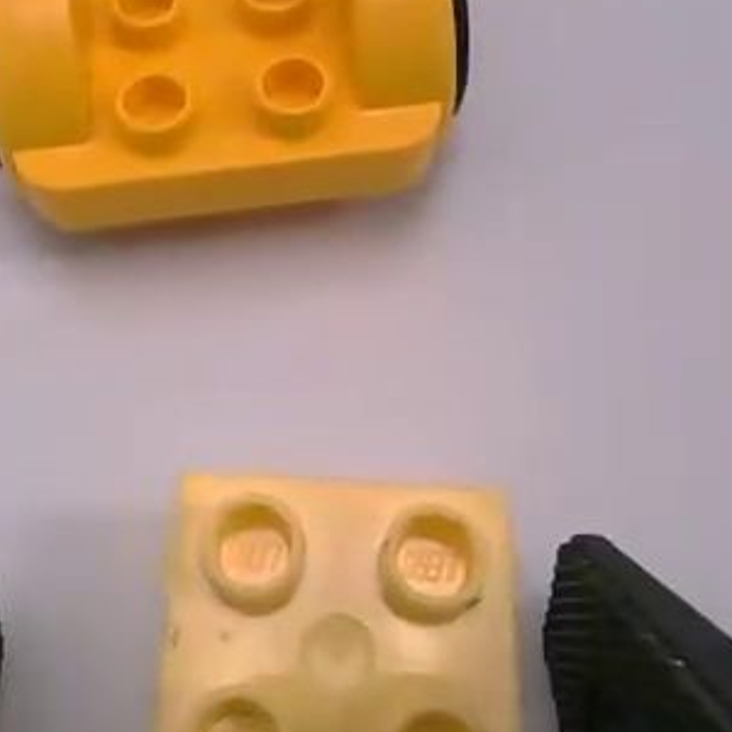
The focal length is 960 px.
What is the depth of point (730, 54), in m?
0.14
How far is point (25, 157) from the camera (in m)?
0.11
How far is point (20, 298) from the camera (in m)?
0.12
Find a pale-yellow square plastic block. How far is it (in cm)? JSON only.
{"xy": [337, 694], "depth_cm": 8.2}
